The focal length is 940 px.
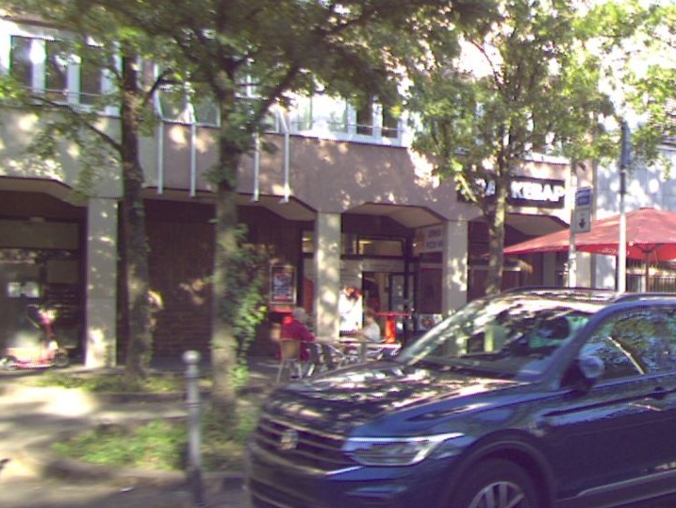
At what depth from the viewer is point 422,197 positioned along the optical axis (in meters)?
21.5

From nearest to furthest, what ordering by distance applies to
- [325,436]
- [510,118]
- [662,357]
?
[325,436]
[662,357]
[510,118]

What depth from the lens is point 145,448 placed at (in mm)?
8094

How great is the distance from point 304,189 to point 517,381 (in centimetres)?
1555

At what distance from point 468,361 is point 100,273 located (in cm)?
1431

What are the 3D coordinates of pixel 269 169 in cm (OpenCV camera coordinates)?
(-136, -169, 2039)

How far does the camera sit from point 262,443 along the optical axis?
569 cm

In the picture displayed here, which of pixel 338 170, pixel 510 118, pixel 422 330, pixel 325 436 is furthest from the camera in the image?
pixel 338 170

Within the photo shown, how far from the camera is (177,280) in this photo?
72.6 ft

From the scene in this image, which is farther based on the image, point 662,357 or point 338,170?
point 338,170

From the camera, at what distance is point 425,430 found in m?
4.85

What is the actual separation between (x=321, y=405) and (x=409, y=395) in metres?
0.52

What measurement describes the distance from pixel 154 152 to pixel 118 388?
7068mm

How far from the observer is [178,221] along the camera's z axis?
875 inches

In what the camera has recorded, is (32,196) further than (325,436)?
Yes

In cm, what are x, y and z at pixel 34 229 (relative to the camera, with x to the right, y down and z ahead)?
(-774, -56, 2629)

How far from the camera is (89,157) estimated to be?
15726 mm

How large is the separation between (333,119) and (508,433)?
16.5 meters

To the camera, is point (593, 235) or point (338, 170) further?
point (338, 170)

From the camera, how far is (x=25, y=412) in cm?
1207

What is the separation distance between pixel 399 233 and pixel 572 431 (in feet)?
64.1

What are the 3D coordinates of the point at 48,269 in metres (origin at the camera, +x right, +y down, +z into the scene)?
(-7.48, 0.45, 26.46)

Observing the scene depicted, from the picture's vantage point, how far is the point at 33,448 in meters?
8.59
